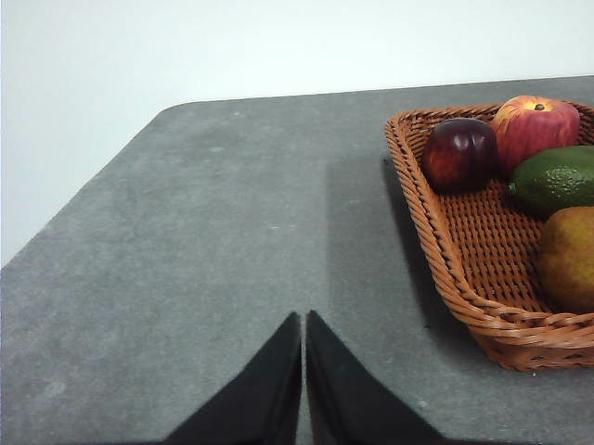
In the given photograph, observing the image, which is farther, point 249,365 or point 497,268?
point 497,268

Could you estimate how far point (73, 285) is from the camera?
0.326 m

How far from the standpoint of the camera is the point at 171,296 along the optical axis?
307mm

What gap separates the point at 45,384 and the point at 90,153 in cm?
60.4

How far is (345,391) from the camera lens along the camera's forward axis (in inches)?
3.14

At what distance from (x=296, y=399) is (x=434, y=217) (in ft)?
0.586

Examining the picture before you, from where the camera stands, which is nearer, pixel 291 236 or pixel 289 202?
pixel 291 236

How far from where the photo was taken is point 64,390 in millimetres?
245

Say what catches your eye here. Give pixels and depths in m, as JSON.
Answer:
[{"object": "dark purple plum", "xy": [459, 154], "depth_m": 0.346}, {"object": "red apple", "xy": [535, 130], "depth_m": 0.343}, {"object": "yellow-brown fruit", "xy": [568, 259], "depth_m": 0.236}, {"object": "green avocado", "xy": [557, 179], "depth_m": 0.309}]

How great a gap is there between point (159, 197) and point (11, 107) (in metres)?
0.478

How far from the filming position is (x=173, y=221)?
15.51 inches

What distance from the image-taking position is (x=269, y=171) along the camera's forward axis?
0.471m

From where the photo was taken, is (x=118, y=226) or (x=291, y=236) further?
(x=118, y=226)

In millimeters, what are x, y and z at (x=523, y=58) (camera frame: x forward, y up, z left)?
(670, 260, -348)

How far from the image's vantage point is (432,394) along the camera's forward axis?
0.226m

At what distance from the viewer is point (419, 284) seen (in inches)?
11.74

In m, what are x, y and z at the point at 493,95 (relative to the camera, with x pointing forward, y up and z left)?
(0.634, 0.192, -0.283)

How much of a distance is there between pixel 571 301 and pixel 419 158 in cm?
20.0
